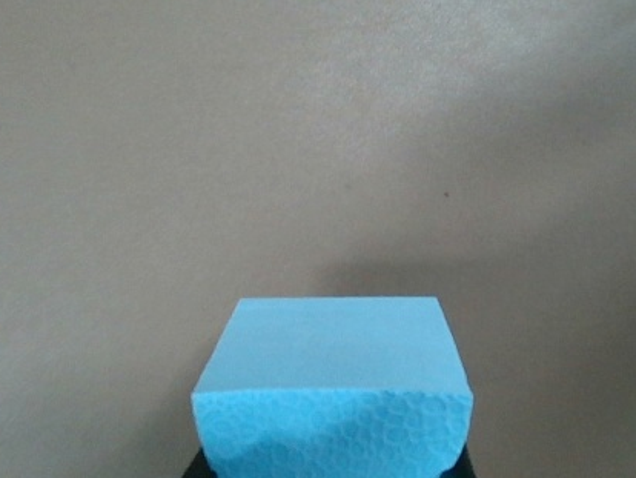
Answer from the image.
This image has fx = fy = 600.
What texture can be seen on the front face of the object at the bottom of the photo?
It has a bumpy, cell-like texture made of small rounded shapes.
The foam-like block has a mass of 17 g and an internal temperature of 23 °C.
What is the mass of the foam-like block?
The foam-like block has a mass of 17 g.
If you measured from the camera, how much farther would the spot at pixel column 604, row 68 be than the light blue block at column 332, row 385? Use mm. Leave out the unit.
119
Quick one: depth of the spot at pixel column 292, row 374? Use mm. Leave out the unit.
126
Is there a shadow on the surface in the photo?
Yes, there is a shadow on the surface.
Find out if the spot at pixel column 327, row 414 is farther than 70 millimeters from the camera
yes
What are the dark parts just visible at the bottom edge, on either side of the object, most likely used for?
Gripping and holding objects.
